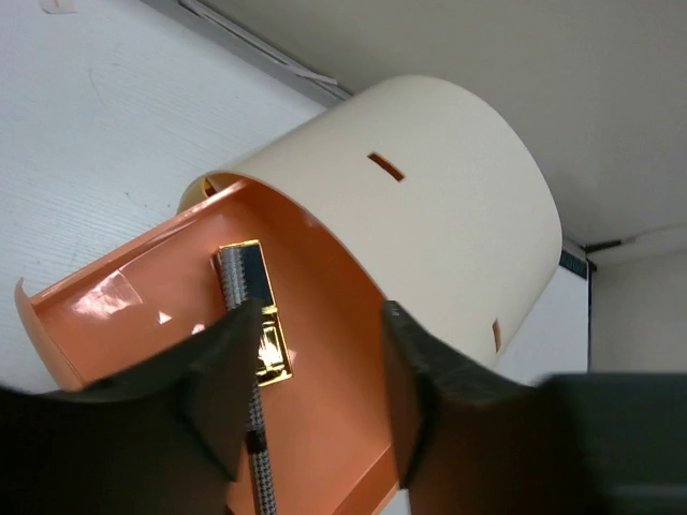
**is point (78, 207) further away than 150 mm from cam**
yes

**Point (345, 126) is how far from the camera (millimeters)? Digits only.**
242

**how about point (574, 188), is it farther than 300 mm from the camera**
yes

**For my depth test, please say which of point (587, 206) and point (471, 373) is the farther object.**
point (587, 206)

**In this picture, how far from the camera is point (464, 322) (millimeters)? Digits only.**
217

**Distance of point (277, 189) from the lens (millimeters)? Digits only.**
201

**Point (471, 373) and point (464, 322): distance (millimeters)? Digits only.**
141

